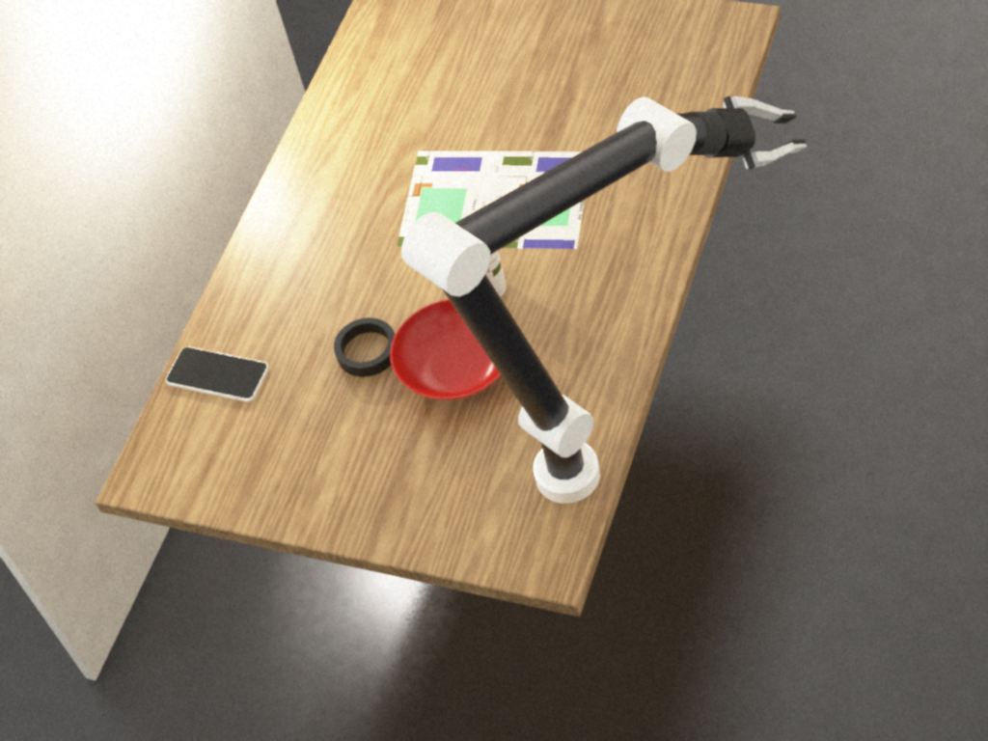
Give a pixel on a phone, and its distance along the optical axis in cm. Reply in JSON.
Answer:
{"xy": [217, 373], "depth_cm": 293.7}

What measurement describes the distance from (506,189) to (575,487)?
0.628 metres

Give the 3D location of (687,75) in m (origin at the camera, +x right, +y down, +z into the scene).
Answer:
(0.329, -0.502, 3.180)

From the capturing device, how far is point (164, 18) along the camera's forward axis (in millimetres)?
3277

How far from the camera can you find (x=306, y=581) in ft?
11.513

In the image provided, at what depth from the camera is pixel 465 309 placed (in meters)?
2.275

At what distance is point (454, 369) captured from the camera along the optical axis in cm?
287.7

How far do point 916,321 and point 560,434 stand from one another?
1.321 meters

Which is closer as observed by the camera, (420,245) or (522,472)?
(420,245)

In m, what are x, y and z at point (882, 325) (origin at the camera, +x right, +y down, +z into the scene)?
(0.761, -0.088, 3.659)

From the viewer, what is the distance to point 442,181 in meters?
3.119

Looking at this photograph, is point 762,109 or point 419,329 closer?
point 762,109

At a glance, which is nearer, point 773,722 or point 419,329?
point 419,329

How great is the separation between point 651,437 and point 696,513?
194mm

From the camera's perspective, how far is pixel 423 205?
309.3 centimetres

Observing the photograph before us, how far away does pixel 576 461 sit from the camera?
266.5 cm

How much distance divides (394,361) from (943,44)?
181.1 cm

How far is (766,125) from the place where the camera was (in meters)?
4.018
